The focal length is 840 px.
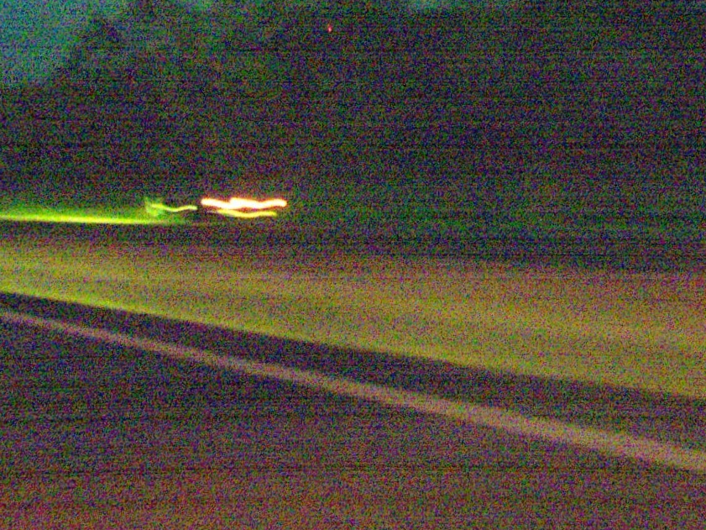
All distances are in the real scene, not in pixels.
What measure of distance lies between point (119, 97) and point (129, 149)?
11514mm

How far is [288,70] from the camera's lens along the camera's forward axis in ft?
178

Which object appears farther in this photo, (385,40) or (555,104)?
(385,40)

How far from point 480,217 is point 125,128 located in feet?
106

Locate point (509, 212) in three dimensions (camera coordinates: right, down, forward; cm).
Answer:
(621, -199, 3289)

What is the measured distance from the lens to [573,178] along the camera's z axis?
33.1 meters

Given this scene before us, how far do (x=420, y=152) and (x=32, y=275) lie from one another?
94.0 feet

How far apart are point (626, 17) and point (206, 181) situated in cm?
2442

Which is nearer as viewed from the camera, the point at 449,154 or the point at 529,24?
the point at 449,154

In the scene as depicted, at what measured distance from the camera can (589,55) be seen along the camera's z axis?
3102 centimetres

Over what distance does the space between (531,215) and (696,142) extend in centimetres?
651

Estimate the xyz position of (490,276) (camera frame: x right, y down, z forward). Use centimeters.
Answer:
(116, 9, 703)

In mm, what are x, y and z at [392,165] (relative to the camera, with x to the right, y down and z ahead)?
(1990, -4886, 41796)

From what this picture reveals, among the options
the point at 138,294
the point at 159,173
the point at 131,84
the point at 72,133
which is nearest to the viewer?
the point at 138,294

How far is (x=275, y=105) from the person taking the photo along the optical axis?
46.8 m

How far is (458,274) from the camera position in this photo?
723cm

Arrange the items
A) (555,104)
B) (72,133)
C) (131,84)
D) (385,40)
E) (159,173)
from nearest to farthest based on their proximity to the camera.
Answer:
(555,104), (385,40), (159,173), (72,133), (131,84)

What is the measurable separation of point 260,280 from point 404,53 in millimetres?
38810

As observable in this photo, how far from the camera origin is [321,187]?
144 ft

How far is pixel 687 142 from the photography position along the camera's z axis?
98.5 feet

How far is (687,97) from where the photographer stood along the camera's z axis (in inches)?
1346

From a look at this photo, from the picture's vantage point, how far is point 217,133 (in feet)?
159

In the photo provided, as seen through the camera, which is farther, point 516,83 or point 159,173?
point 159,173
